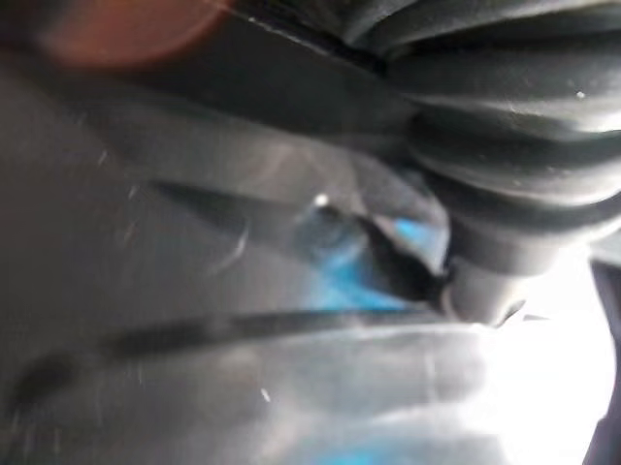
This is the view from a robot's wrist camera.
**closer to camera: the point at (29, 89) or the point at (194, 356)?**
the point at (29, 89)

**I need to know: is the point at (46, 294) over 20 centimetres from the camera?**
no

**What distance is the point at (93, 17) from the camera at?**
6.8 centimetres

